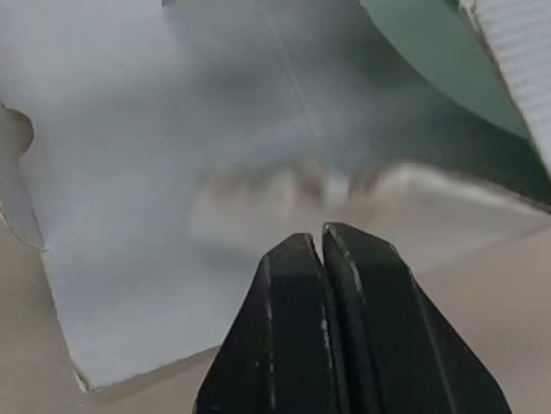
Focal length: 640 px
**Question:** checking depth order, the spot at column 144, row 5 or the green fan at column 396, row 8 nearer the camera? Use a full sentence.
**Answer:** Between the spot at column 144, row 5 and the green fan at column 396, row 8, the one closer to the camera is the green fan at column 396, row 8.

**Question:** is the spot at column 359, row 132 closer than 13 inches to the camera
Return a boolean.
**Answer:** True

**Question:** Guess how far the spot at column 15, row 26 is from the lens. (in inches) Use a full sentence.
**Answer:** Seen from the camera, the spot at column 15, row 26 lies at a depth of 7.2 inches.

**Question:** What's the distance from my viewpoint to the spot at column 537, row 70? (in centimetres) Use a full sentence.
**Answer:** The depth of the spot at column 537, row 70 is 11.1 centimetres.

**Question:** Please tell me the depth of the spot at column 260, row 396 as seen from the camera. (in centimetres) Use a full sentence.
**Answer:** In this image, the depth of the spot at column 260, row 396 is roughly 6.5 centimetres.

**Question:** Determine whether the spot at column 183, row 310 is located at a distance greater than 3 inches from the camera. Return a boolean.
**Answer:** True

